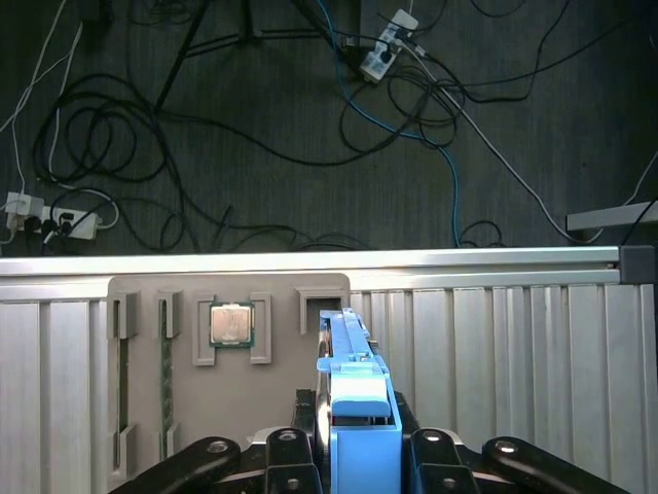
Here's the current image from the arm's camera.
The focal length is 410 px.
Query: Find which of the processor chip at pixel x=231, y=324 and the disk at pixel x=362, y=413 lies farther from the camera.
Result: The processor chip, I'd say.
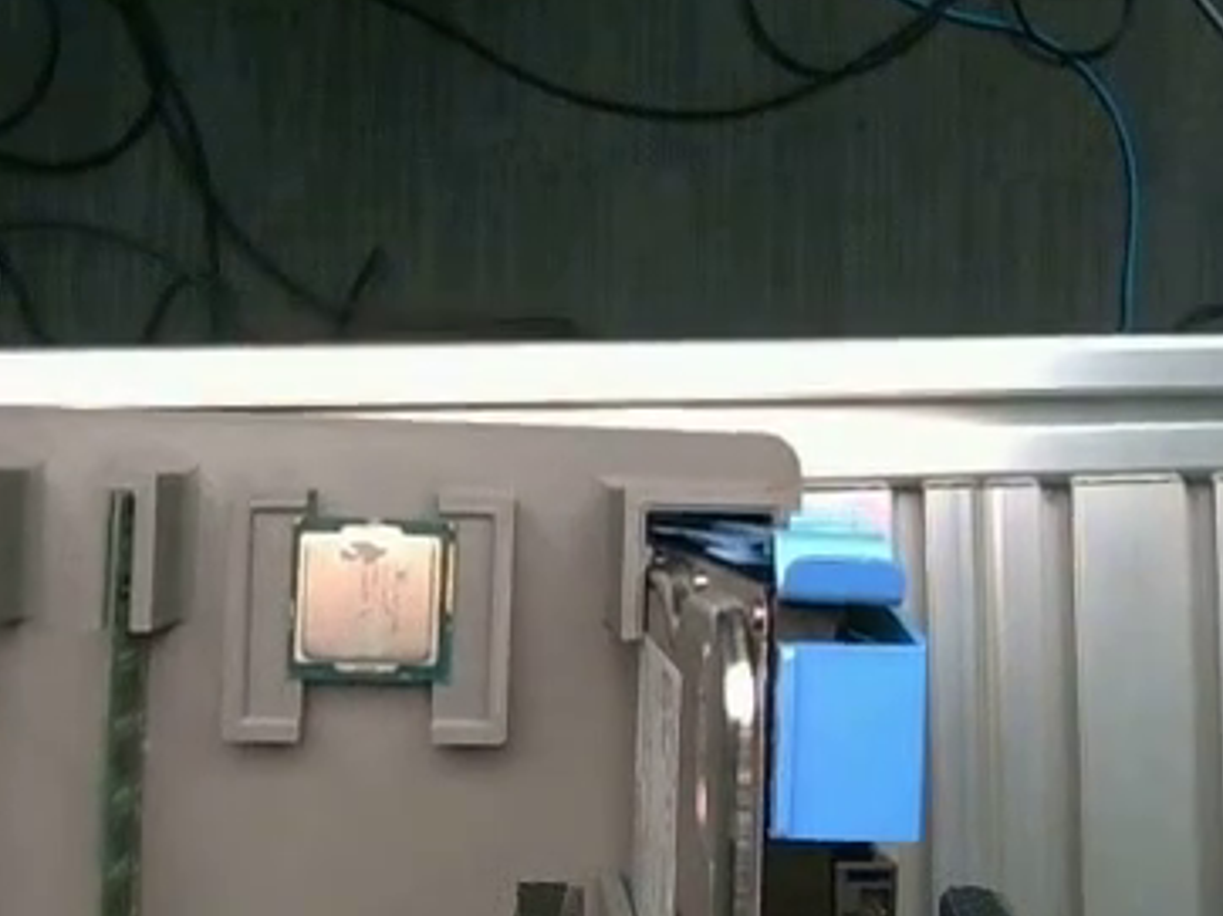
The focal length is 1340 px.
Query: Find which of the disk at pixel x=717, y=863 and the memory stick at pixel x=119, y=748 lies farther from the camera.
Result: The memory stick, I'd say.
